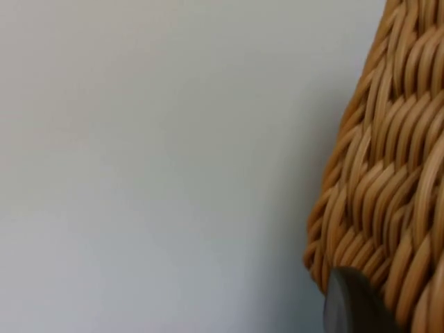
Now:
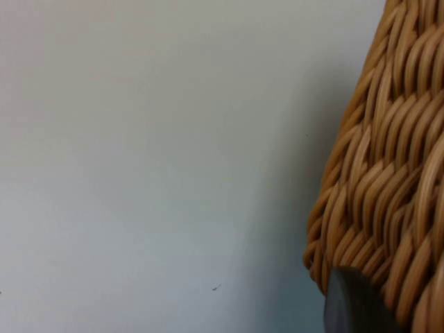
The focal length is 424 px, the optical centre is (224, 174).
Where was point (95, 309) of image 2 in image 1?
out of view
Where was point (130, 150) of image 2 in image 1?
[141, 304]
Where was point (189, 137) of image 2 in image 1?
[198, 281]
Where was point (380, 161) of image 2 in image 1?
moved
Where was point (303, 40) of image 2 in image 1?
[304, 173]
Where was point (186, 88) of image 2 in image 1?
[195, 237]
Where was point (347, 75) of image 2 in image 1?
hidden
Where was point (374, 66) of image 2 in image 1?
moved
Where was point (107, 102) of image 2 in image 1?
[120, 264]
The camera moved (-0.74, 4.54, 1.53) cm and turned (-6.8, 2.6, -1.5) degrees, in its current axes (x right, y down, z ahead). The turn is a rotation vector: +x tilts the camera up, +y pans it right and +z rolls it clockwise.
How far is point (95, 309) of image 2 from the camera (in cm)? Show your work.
In image 1: out of view, so can't triangulate
Depth ≈ 18.9 cm
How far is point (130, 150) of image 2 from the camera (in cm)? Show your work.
In image 1: (141, 304)
Lens distortion: small
Corrected for the turn = (141, 304) rotated by (6.8, -2.6, 1.5) degrees = (121, 249)
Shift in y = 249 - 150 = 99 px
Pixels from centre = 249 - 174 = 75 px
Depth = (focal length · move down - pixels from centre · move ahead) / shift = (424 · 4.54 - 75 · 1.53) / 99 = (1924.96 - 114.75) / 99 = 1810.21 / 99 = 18.3 cm
